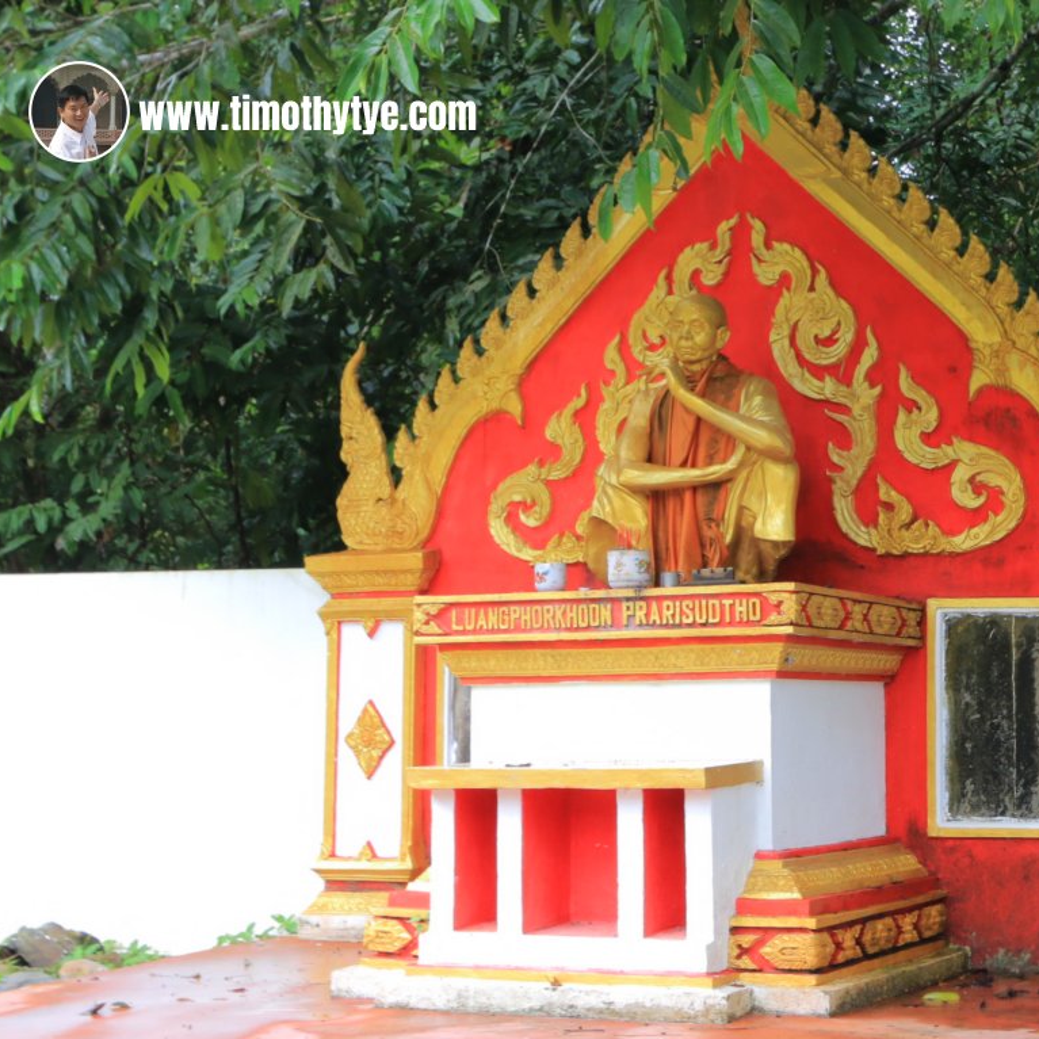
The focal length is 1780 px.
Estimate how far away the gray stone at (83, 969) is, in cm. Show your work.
Edges: (58, 975), (109, 967)
True span: about 21.2 cm
Span in the image = sqrt((109 - 58)^2 + (975 - 967)^2) = 52 px
Distance from the camera = focal length * true span / span in the image = 1780 * 21.2 / 52 = 725.7 cm
